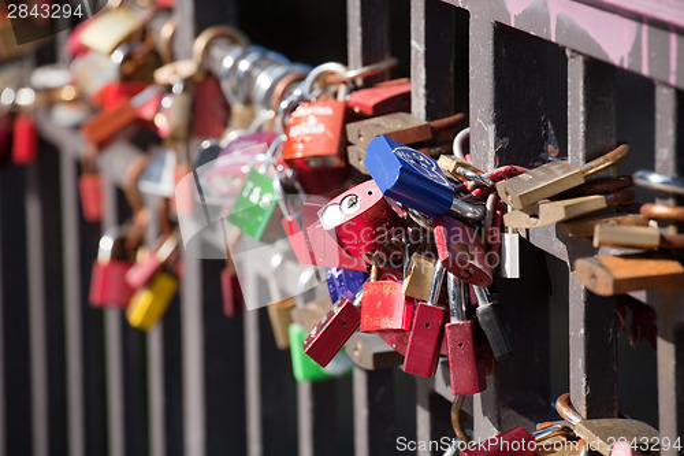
Q1. Which one is closer up, the green padlock near (309, 364) or the blue padlock near (415, 180)? Answer in a sentence.
A1. That would be the blue padlock.

Q2. The red padlock near (463, 344), length end to end? Use inches. Tell me briefly.
A2. Best guess, 2.3 inches.

Q3. I'm wondering whether the green padlock near (309, 364) is less wide than 2.4 inches. Return a boolean.
A3. True

Q4. Ranking the padlock near (554, 178) and the pink padlock near (110, 273) by distance from the camera, which comes out farther? Answer in a sentence.
A4. The pink padlock is further away.

